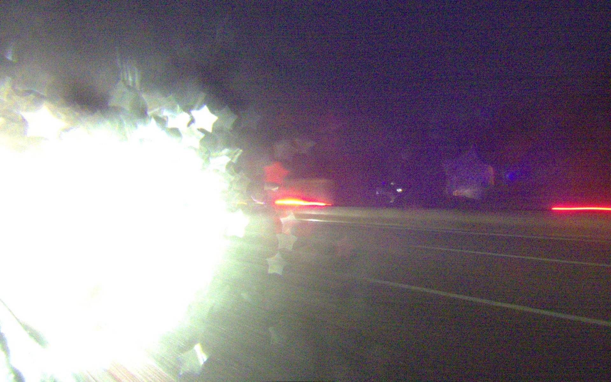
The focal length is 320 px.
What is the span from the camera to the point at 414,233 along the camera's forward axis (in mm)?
10695

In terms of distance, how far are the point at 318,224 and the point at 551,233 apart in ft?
28.6

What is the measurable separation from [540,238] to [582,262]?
13.1 ft

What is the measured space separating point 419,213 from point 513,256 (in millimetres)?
6449

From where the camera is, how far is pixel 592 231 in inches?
389

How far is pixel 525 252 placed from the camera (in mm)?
7318

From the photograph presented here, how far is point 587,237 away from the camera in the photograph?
9646 millimetres

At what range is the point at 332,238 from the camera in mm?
10381

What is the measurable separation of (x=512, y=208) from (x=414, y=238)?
22.8ft

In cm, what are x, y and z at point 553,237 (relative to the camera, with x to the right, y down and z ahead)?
(796, 145, 999)

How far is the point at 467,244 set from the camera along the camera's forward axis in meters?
8.58

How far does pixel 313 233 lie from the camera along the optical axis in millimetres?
11753

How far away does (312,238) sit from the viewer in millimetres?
10513

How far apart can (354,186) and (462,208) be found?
34.7 meters

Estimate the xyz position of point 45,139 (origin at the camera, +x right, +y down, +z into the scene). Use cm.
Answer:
(-285, -55, 353)

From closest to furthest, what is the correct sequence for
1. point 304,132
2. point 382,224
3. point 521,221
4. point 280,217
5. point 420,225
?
point 304,132, point 521,221, point 420,225, point 382,224, point 280,217

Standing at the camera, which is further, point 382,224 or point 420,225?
point 382,224

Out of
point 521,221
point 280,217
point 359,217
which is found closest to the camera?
point 521,221

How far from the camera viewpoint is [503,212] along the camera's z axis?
11.6m

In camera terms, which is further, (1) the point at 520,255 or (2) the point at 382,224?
(2) the point at 382,224

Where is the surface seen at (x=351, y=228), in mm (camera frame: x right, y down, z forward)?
(2113, 1576, 13305)

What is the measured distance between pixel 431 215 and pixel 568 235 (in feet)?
14.3

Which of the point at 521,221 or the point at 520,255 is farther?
the point at 521,221
